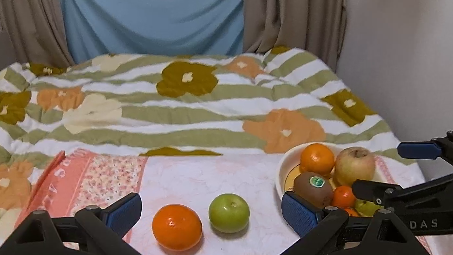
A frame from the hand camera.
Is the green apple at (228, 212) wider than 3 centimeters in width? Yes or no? Yes
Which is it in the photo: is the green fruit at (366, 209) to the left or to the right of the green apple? Right
